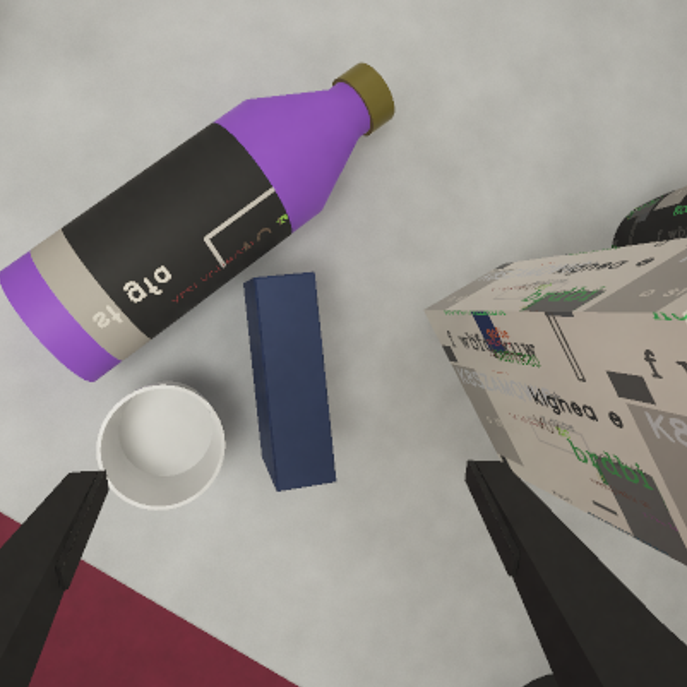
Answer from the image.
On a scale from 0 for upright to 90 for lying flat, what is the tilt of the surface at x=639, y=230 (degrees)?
roughly 7 degrees
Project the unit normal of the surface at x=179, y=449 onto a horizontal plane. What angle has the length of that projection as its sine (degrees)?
roughly 0 degrees
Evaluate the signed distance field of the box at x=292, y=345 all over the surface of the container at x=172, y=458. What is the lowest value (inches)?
roughly 0.7 in
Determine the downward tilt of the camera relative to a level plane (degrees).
roughly 74 degrees
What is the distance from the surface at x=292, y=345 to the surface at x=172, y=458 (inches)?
roughly 3.7 in
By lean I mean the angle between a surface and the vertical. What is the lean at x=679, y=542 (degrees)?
roughly 0 degrees
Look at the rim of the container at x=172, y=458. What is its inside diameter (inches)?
roughly 2.0 in
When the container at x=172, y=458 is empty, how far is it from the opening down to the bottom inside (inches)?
roughly 1.3 in
